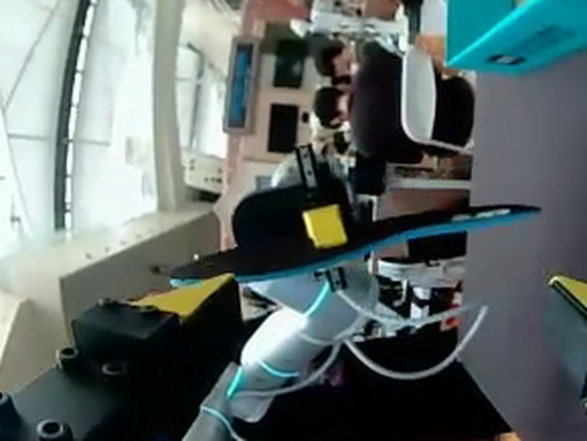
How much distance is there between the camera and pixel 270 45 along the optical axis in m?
6.49

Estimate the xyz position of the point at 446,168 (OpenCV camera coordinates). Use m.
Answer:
(0.960, -0.314, 2.551)

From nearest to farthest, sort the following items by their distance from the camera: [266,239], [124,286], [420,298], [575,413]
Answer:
[266,239]
[575,413]
[420,298]
[124,286]

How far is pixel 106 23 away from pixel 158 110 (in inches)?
75.75

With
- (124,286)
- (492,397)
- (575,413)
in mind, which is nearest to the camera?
(575,413)

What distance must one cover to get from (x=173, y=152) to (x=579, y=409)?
7.64 meters

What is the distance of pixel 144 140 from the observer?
736.9 cm

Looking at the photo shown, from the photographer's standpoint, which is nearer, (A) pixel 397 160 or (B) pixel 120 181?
(A) pixel 397 160

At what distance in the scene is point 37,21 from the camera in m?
5.71

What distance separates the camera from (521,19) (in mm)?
382

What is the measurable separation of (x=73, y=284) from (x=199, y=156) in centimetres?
333.9

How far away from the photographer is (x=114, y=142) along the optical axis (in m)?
7.38

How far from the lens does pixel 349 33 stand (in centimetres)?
445.7

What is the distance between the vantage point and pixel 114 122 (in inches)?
286.22

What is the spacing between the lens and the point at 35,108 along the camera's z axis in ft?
19.82

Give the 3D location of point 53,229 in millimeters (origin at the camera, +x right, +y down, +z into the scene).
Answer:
(-4199, 378, 6604)

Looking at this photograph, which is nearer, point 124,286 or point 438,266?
point 438,266

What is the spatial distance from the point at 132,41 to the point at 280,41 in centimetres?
278.1

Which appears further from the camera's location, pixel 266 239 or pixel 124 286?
pixel 124 286

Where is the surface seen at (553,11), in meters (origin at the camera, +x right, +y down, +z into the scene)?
(0.263, -0.210, 0.337)

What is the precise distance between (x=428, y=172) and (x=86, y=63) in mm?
6771

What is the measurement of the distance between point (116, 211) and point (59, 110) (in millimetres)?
2124

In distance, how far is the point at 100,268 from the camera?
626.3 cm
